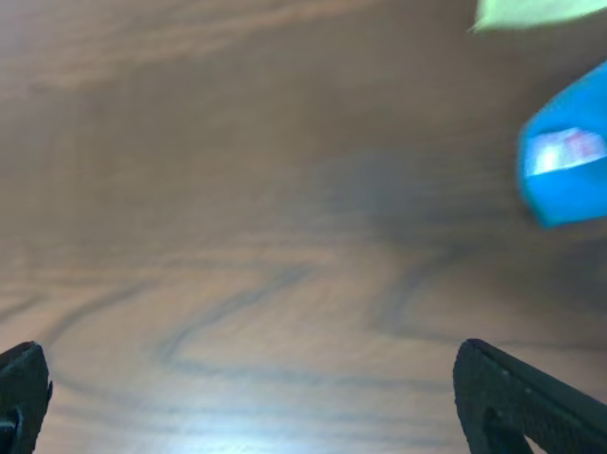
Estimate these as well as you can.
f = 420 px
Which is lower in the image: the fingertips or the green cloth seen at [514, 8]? The fingertips.
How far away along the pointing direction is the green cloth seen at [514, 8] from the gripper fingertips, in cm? 21.1 centimetres.
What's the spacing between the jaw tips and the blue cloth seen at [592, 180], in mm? 226 millimetres.
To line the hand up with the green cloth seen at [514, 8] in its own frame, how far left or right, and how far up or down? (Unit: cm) Right by 16.2 centimetres; up by 8.3 centimetres.
